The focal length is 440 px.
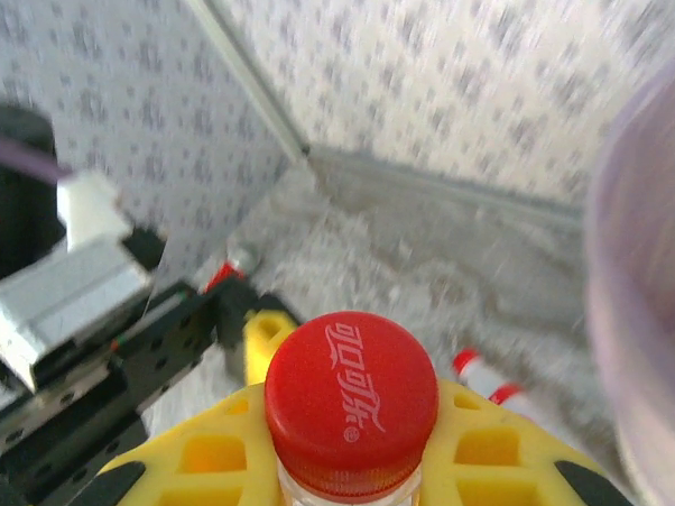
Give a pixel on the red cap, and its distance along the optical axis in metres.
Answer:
[351,403], 0.071 metres

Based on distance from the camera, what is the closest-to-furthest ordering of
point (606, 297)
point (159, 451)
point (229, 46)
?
point (159, 451)
point (606, 297)
point (229, 46)

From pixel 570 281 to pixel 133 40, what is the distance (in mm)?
679

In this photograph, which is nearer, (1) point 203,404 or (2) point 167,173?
(1) point 203,404

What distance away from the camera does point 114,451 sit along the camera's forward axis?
0.203m

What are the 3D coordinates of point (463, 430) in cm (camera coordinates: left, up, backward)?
(-2.1, -2.9, -7.1)

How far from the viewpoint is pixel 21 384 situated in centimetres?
18.8

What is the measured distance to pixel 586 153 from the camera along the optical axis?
18.10 inches

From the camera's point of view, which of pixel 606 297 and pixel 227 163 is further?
pixel 227 163

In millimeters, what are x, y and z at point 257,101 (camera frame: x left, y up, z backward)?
(149, 281, -808)

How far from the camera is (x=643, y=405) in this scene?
0.152 meters

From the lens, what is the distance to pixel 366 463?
0.212 feet

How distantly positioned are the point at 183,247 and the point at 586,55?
2.246ft

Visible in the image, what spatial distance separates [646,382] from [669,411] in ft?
0.034

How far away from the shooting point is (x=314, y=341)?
0.080m

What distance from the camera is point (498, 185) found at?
0.601m

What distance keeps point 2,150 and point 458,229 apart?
509mm

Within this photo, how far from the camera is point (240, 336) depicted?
219 millimetres
